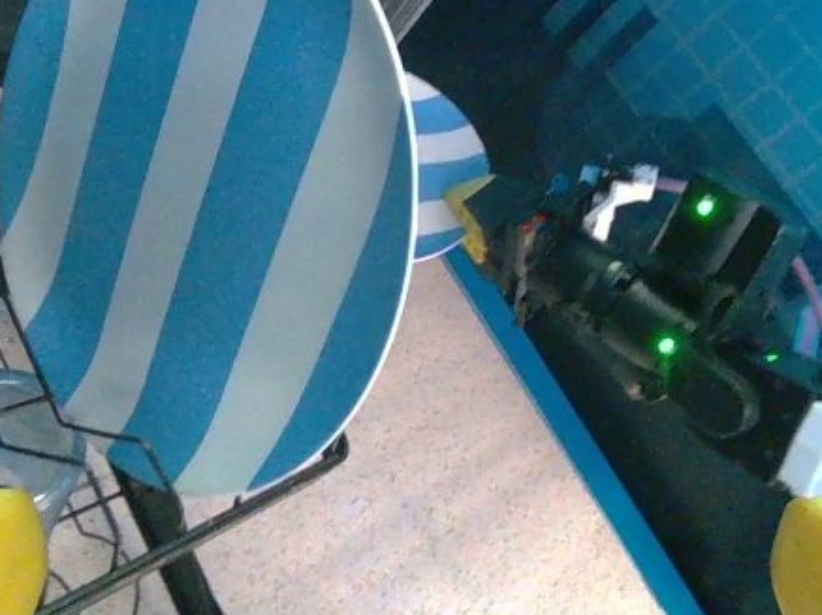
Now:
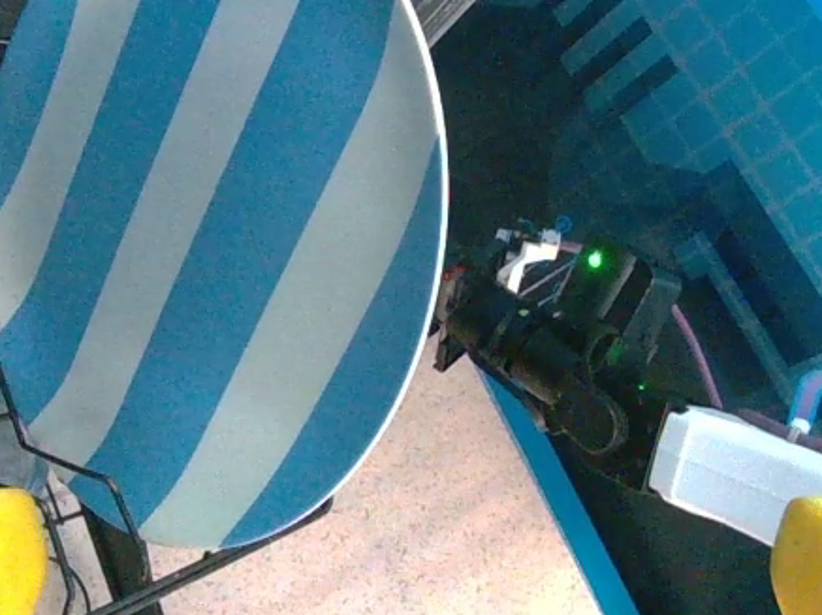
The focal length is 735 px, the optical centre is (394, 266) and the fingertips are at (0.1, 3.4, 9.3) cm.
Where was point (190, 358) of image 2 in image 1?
[203, 328]
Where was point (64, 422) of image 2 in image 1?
[96, 398]
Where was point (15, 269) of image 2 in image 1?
[37, 265]
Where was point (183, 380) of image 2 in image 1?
[198, 349]
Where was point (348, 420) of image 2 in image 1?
[347, 370]
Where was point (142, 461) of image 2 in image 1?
[169, 425]
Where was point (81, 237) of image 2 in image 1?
[94, 230]
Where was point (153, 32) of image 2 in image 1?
[140, 34]
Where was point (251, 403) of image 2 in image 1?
[260, 363]
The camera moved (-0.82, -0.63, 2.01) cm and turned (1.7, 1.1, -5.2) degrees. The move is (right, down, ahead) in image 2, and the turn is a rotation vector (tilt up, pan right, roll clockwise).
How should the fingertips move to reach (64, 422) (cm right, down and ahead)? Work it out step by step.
In image 1: (96, 398)
Lens distortion: small
Corrected for the turn = (96, 398) rotated by (-1.7, -1.1, 5.2) degrees = (66, 393)
Shift in y = 393 - 422 = -29 px
Pixels from centre = 393 - 266 = 127 px
Depth = (focal length * move down - pixels from centre * move ahead) / shift = (735 * (-0.63) - 127 * 2.01) / (-29) = (-463.05 - 255.27) / (-29) = -718.32 / (-29) = 24.8 cm
Right of the camera = (x - centre x) * depth / focal length = (64 - 394) * 24.8 / 735 = -11.1 cm
Down from the camera = (y - centre y) * depth / focal length = (422 - 266) * 24.8 / 735 = 5.3 cm
Offset = (right, down, depth) - fingertips = (-11.1, 5.3, 24.8) - (0.1, 3.4, 9.3) = (-11.2, 1.9, 15.5) cm
Would closing now pinch that exact spot? no
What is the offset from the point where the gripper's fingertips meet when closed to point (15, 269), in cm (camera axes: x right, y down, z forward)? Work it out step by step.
In image 1: (37, 265)
Lens distortion: small, but the shift is too small to rely on once the turn is undone
Depth by eye: about 26.7 cm
Right of the camera = (x - centre x) * depth / focal length = (15 - 394) * 26.7 / 735 = -13.8 cm
Down from the camera = (y - centre y) * depth / focal length = (269 - 266) * 26.7 / 735 = 0.1 cm
Offset = (right, down, depth) - fingertips = (-13.8, 0.1, 26.7) - (0.1, 3.4, 9.3) = (-13.9, -3.3, 17.4) cm
Would closing now pinch that exact spot? no
